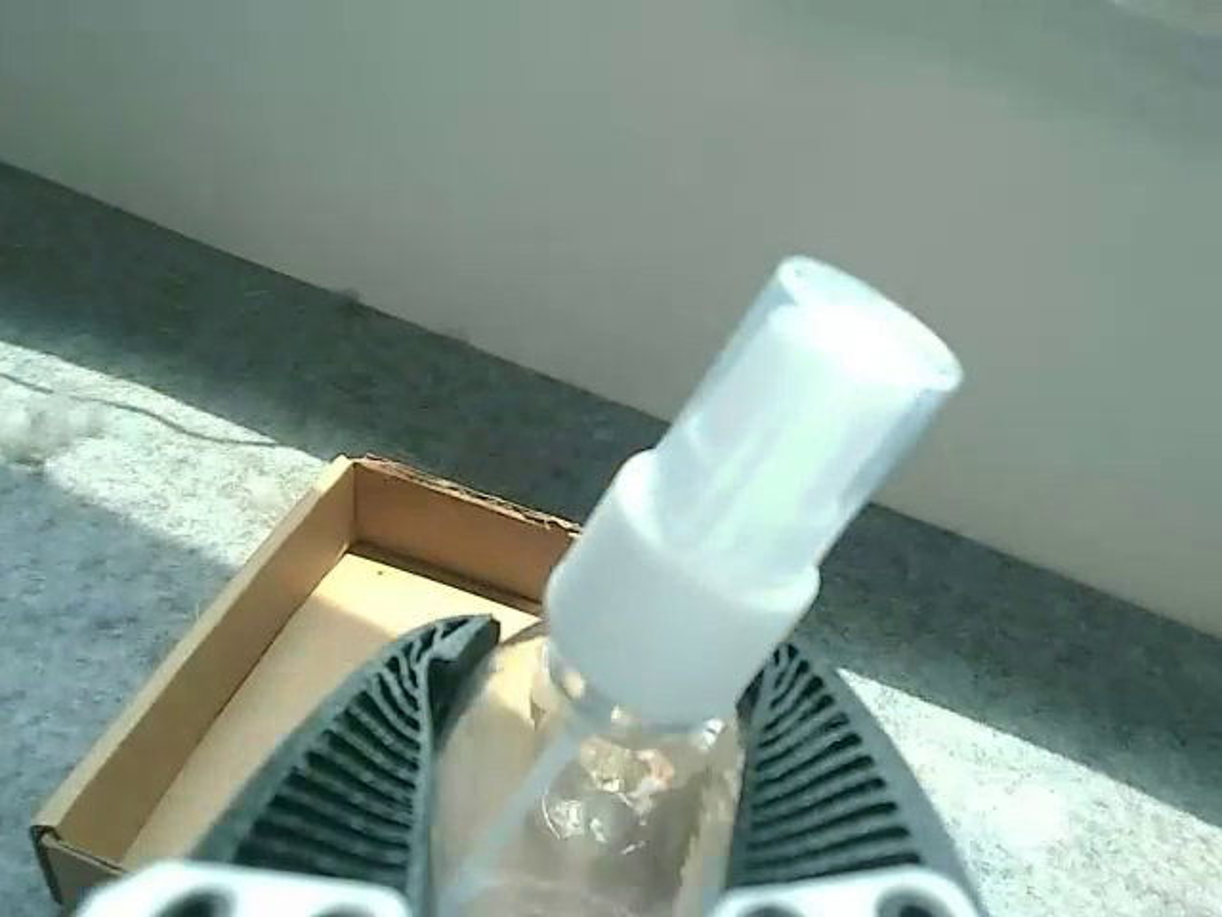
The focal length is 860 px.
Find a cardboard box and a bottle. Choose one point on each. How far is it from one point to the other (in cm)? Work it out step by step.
Cardboard box: pixel (388, 549), depth ~ 33.3 cm
Bottle: pixel (587, 765), depth ~ 9.0 cm
Difference across the image ~ 9.0 cm
Depth difference = 33.3 - 9.0 = 24.3 cm
Total distance = sqrt(difference across the image**2 + depth difference**2) = sqrt(9.0**2 + 24.3**2) = 25.9 cm
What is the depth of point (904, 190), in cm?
35.4
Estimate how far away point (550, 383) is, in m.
0.452
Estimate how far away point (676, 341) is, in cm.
42.4
